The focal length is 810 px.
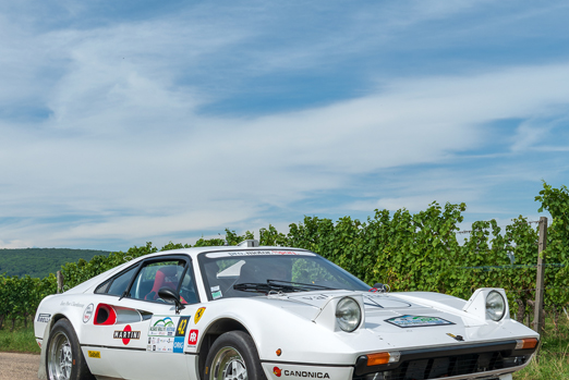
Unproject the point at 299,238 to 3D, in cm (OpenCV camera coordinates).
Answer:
(42, 124, 2054)

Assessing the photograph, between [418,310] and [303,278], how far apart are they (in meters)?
1.23

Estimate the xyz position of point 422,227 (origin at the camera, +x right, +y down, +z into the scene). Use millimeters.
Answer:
(2837, 771, 16394)

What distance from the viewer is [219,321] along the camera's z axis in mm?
6350

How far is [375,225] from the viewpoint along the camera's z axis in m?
18.0

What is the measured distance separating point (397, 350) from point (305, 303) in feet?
2.91

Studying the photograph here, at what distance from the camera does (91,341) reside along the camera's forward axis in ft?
26.1

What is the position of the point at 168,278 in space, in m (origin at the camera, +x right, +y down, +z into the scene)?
(-0.98, 0.77, 7.33)

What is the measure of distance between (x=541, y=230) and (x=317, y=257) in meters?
4.64

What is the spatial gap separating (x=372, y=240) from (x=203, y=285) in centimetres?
1136

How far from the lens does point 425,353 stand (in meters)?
5.48

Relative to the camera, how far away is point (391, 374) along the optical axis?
5.40 m

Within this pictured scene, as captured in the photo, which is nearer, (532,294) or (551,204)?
(551,204)

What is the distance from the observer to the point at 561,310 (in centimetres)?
1931

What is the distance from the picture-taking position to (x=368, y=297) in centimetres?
642

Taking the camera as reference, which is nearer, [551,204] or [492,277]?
[551,204]

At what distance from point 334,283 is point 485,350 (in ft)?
5.57

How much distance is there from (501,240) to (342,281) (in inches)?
368

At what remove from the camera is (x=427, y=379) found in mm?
5580

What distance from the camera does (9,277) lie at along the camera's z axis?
167 ft
